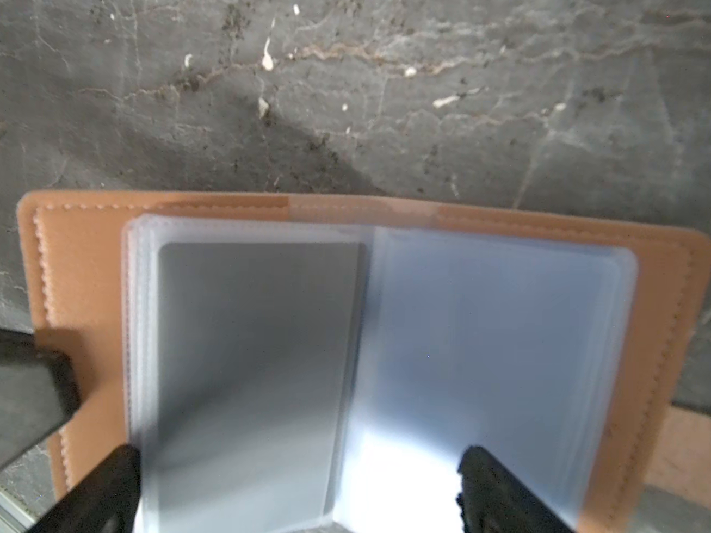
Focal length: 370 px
Operator: Can you tell me how I should move the hand, sideways, vertically and forward or back, to get to the pale blue sleeves located at (498, 351)?
Robot: 5.2 centimetres to the right, 2.3 centimetres up, 1.2 centimetres forward.
